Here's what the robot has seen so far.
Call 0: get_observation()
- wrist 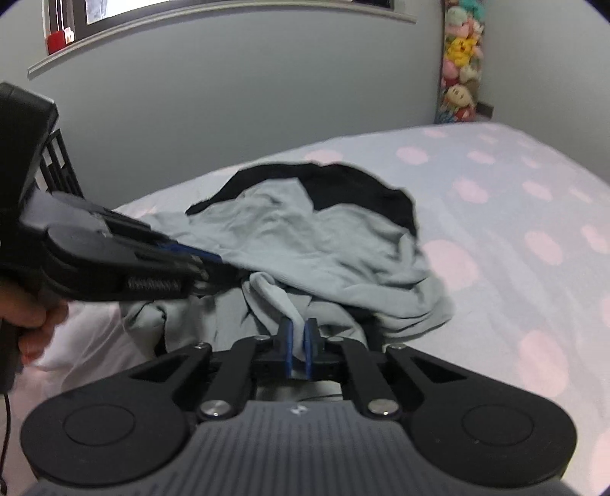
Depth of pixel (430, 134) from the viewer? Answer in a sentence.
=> The distance between the lens and pixel (430, 134) is 570 millimetres.
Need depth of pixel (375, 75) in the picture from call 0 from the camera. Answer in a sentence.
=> Along the camera's viewing axis, pixel (375, 75) in the picture from call 0 is 1262 millimetres out.
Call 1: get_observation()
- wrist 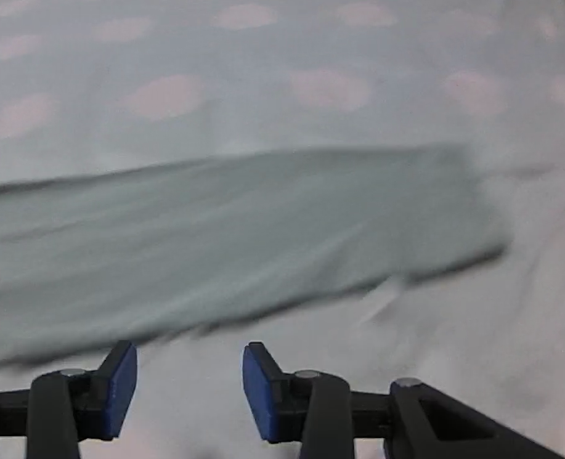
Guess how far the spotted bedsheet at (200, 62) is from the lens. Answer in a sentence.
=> The picture puts the spotted bedsheet at (200, 62) at a depth of 455 millimetres.
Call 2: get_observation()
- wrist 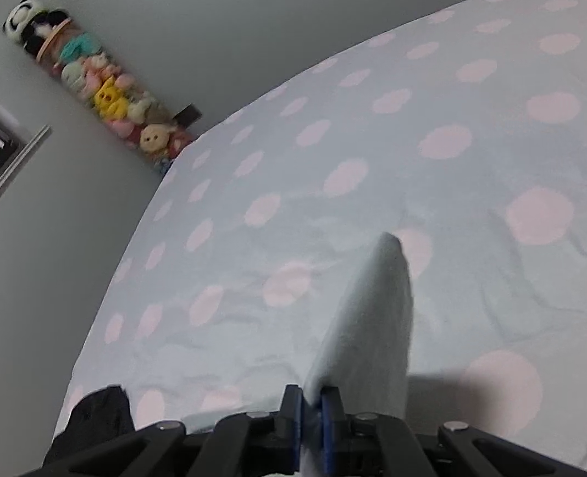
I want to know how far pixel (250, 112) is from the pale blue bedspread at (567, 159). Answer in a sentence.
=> The estimated distance from the pale blue bedspread at (567, 159) to pixel (250, 112) is 812 millimetres.
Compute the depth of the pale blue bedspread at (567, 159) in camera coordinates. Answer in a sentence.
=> The camera sees the pale blue bedspread at (567, 159) at a depth of 360 millimetres.
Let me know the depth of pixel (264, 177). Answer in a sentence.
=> Pixel (264, 177) is at a depth of 719 millimetres.
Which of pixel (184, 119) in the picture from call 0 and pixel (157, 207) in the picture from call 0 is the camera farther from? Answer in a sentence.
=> Between pixel (184, 119) in the picture from call 0 and pixel (157, 207) in the picture from call 0, the object deeper in the scene is pixel (184, 119) in the picture from call 0.
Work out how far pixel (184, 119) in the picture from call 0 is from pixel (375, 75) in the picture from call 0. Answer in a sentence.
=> Measured point to point, pixel (184, 119) in the picture from call 0 and pixel (375, 75) in the picture from call 0 are 998 millimetres apart.
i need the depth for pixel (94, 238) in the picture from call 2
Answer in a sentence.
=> From the look of it, pixel (94, 238) in the picture from call 2 is 1715 millimetres from the camera.
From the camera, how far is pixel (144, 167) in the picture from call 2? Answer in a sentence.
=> From the look of it, pixel (144, 167) in the picture from call 2 is 2062 millimetres from the camera.
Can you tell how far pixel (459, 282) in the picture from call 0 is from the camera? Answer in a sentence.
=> In camera coordinates, pixel (459, 282) in the picture from call 0 has a depth of 244 millimetres.
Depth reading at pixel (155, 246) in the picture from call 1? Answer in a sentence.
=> The picture puts pixel (155, 246) in the picture from call 1 at a depth of 304 millimetres.
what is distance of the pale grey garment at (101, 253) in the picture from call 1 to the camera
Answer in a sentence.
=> The pale grey garment at (101, 253) in the picture from call 1 sits 299 millimetres from the camera.
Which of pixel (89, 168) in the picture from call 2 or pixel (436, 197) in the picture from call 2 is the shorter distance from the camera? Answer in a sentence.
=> Comparing pixel (89, 168) in the picture from call 2 and pixel (436, 197) in the picture from call 2, the smaller distance from the camera belongs to pixel (436, 197) in the picture from call 2.
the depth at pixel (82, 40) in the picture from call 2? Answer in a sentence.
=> The range from the camera to pixel (82, 40) in the picture from call 2 is 1618 millimetres.
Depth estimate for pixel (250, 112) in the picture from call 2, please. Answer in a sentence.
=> The distance from the camera to pixel (250, 112) in the picture from call 2 is 1029 millimetres.
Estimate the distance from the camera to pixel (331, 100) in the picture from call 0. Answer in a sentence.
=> Pixel (331, 100) in the picture from call 0 lies at roughly 1263 millimetres from the camera.
